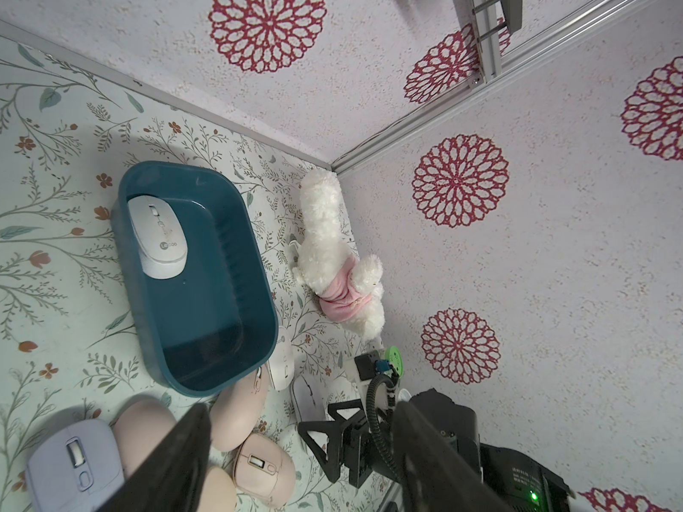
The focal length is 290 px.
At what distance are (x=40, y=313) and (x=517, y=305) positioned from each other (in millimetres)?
780

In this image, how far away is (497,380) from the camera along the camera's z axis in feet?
2.251

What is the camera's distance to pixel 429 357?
76.2 cm

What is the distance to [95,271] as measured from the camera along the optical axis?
0.866 feet

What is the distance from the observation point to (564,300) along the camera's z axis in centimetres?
62.6

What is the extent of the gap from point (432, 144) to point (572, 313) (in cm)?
45.0

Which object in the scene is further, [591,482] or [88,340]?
[591,482]

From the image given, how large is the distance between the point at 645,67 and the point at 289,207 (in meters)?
0.663

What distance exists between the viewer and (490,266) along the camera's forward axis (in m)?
0.694

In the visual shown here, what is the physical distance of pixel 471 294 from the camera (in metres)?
0.714

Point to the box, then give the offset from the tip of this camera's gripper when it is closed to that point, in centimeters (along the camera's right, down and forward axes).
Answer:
(252, 310), offset (-11.3, 2.1, 29.1)

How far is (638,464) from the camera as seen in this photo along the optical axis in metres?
0.589

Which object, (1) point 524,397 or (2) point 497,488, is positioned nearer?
(2) point 497,488

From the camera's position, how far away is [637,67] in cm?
56.7

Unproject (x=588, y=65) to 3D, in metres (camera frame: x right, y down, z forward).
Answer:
(0.458, -0.336, 0.600)

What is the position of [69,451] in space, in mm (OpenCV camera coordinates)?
(-218, 147, 203)

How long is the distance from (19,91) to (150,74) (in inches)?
6.56
